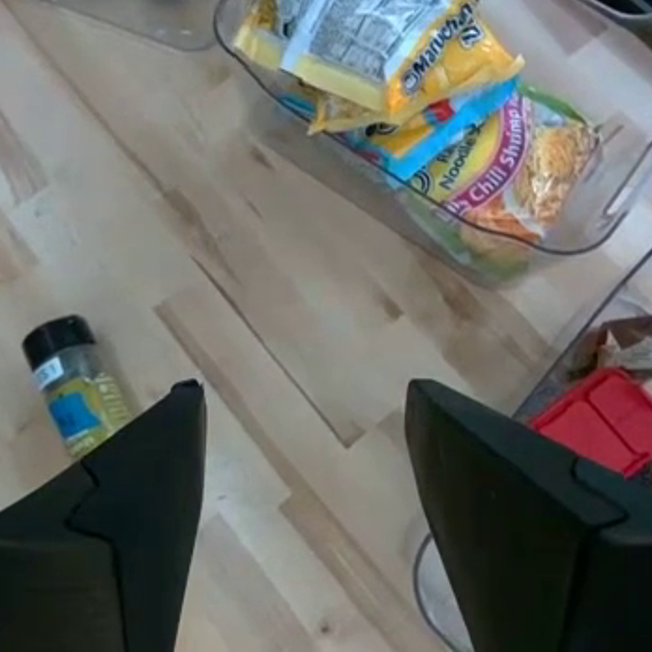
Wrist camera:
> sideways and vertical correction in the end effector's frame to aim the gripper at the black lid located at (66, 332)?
Left 132 mm; down 89 mm
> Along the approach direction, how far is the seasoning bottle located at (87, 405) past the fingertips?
226 mm
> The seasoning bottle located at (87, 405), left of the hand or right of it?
Left
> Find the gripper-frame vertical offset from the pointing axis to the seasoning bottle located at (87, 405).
Down 124 mm
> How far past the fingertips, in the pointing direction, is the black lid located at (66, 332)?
256 mm
